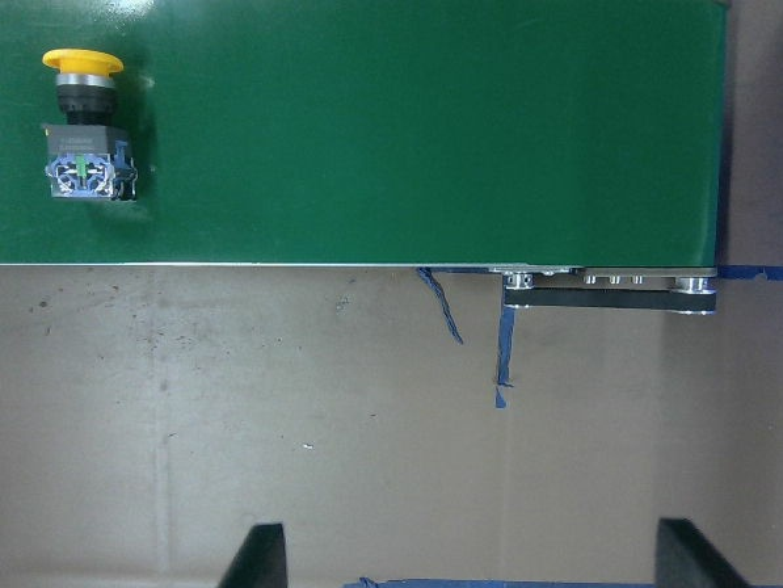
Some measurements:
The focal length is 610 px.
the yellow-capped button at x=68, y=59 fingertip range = 33 cm.
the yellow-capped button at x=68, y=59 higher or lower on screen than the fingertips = Higher.
